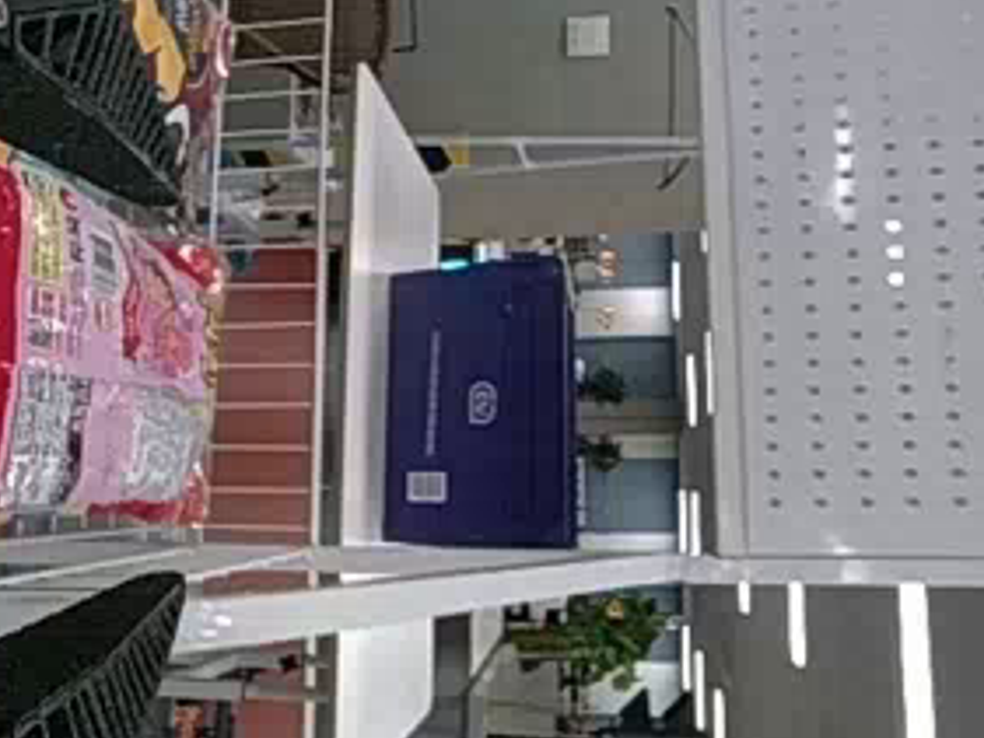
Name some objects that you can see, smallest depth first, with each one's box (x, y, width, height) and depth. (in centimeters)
dark blue box: [385, 259, 189, 290]; 135.4 cm
green potted plant: [508, 595, 161, 94]; 877.6 cm

